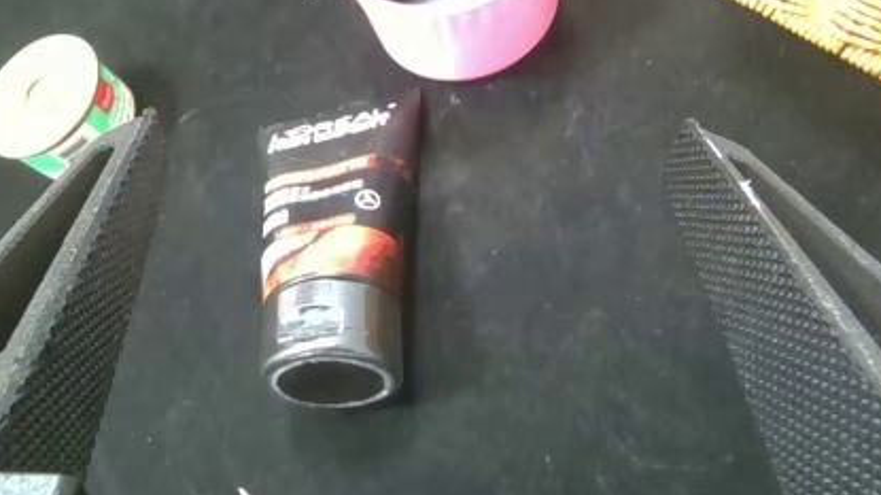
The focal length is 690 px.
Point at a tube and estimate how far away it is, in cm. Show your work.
Pixel: (338, 207)
Edge pixels: (264, 248), (406, 248)
Span in the image = 406 - 264 = 142 px
True span ≈ 5.2 cm
Depth = focal length × true span / span in the image = 690 × 5.2 / 142 = 25.3 cm
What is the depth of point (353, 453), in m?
0.25
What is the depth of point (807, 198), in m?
0.23
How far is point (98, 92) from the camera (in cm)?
32.2
